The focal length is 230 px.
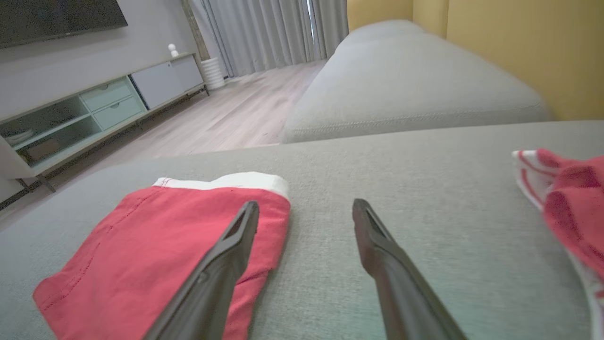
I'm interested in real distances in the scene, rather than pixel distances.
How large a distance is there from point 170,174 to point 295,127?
0.951ft

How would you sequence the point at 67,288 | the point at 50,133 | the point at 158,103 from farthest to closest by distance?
the point at 158,103
the point at 50,133
the point at 67,288

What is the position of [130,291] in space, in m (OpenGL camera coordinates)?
(-0.116, -0.069, -0.153)

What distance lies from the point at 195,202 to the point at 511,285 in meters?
0.24

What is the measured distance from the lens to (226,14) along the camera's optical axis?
319.9 cm

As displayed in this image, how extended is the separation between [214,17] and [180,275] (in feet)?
13.58

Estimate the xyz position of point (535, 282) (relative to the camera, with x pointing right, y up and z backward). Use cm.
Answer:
(13.8, -5.5, -13.2)

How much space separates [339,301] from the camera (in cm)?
14.8

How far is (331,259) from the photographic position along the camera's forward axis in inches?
6.79

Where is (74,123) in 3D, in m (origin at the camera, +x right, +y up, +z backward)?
(-1.736, 0.504, -1.701)

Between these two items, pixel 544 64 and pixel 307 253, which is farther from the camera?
pixel 544 64

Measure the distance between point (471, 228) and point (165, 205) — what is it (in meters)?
0.26

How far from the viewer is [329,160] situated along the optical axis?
0.30 metres

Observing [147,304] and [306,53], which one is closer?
[147,304]

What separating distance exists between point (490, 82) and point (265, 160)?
50.1 centimetres

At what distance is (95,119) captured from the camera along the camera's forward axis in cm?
169.7

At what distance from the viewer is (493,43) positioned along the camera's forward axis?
0.67m

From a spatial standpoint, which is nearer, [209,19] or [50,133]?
[50,133]

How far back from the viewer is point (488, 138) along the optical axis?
0.27 metres

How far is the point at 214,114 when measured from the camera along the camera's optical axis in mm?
2123

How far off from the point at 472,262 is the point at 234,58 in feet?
13.47

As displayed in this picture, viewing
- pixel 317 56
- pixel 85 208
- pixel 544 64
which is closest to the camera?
pixel 85 208

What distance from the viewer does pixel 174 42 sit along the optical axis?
2.72 m
